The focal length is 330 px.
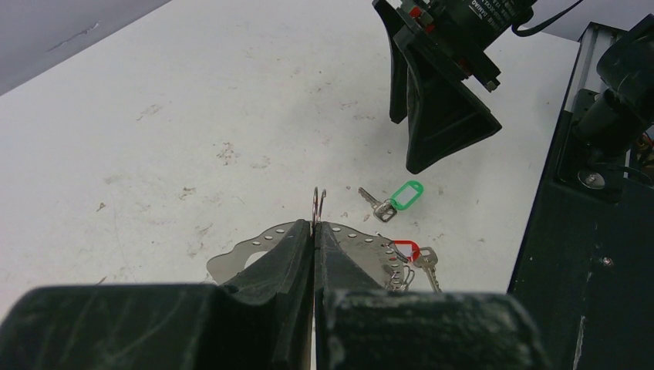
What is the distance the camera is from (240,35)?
0.57 m

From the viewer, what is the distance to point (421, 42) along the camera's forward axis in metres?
0.21

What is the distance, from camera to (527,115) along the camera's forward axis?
1.540ft

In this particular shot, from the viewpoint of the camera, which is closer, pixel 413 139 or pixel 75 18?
pixel 413 139

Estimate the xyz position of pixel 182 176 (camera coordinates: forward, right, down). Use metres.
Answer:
(0.400, -0.172, -0.015)

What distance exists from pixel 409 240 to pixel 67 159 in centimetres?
42.5

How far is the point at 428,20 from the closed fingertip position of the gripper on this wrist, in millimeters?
166

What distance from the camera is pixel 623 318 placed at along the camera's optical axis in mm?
312

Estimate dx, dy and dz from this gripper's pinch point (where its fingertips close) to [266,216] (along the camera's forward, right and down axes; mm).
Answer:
(221, -60, 13)

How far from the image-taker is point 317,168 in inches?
16.14

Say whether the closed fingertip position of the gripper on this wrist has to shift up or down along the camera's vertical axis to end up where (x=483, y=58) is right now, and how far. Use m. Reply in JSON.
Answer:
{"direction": "up", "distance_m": 0.111}

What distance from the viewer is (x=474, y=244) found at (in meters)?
0.35

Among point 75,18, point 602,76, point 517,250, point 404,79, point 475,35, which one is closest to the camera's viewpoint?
point 475,35

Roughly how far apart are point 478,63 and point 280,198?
0.24 meters

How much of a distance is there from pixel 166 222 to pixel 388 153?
273mm

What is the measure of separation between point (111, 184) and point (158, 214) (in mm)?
78

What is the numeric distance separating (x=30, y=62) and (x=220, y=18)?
308mm

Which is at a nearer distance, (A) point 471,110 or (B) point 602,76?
(A) point 471,110

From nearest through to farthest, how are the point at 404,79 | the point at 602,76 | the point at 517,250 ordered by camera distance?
the point at 404,79
the point at 517,250
the point at 602,76

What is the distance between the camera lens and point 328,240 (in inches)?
4.57

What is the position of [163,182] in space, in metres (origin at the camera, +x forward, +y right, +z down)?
(0.395, -0.191, -0.008)

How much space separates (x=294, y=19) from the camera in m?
0.60

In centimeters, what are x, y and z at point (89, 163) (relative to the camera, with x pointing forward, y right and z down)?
(40.9, -29.2, -3.1)

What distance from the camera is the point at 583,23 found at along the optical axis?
23.75 inches

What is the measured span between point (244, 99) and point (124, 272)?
274 millimetres

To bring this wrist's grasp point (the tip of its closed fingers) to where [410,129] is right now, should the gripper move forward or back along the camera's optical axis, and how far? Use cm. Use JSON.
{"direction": "forward", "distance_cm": 11.8}

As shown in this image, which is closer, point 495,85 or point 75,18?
point 495,85
